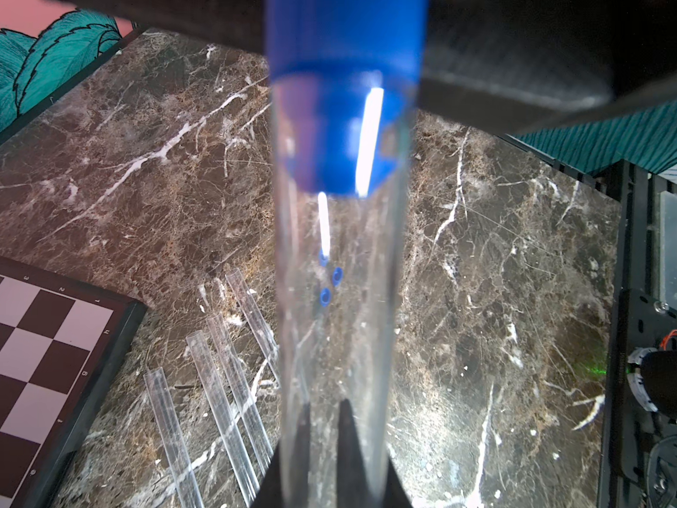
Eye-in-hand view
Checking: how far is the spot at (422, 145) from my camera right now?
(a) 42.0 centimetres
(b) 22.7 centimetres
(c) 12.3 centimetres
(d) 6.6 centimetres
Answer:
(a) 42.0 centimetres
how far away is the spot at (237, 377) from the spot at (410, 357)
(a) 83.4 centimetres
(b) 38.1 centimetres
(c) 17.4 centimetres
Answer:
(c) 17.4 centimetres
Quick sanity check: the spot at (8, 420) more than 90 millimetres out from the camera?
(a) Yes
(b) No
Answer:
(a) Yes
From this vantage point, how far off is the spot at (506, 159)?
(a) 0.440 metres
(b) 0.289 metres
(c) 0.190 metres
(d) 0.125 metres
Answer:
(a) 0.440 metres
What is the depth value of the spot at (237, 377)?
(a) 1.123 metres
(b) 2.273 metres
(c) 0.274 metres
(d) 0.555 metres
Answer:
(c) 0.274 metres
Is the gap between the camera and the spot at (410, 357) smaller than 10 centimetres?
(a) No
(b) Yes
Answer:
(a) No
